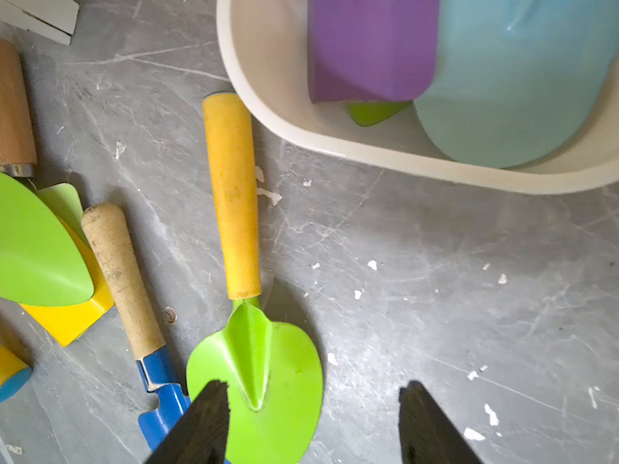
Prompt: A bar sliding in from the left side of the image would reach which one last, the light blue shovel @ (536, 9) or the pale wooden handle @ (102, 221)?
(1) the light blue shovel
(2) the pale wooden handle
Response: (1)

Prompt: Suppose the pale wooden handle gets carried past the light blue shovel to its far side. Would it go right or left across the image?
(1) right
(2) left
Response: (1)

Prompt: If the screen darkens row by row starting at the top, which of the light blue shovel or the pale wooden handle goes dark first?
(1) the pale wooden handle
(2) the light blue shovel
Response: (2)

